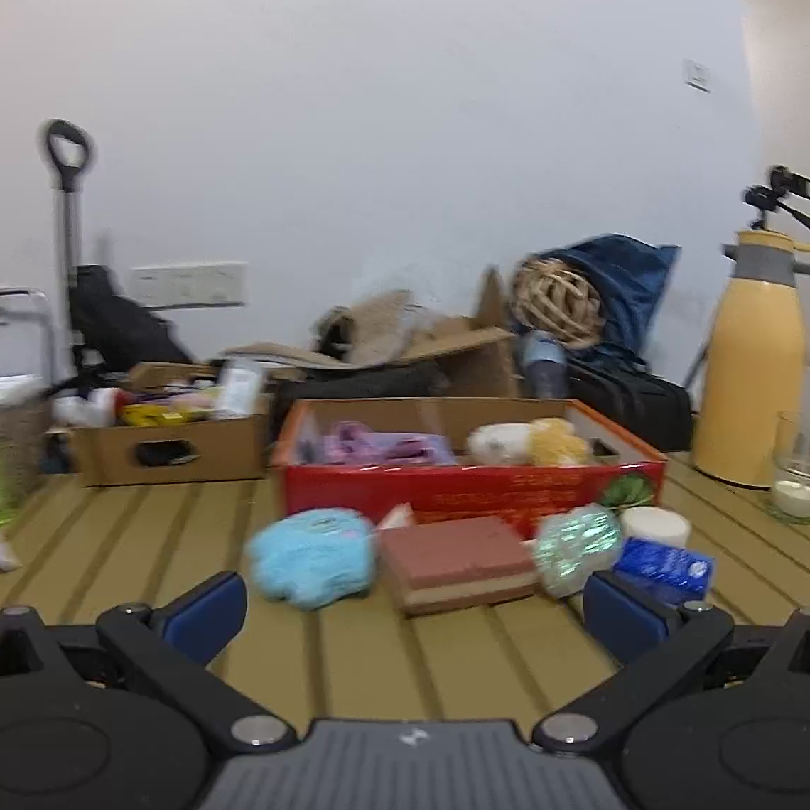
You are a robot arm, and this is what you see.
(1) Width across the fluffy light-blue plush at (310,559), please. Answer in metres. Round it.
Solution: approx. 0.09 metres
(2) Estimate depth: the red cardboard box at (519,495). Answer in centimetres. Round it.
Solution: approx. 42 centimetres
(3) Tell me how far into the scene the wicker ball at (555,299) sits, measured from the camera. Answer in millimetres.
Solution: approx. 1021 millimetres
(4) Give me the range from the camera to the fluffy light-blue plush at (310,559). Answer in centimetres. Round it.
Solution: approx. 34 centimetres
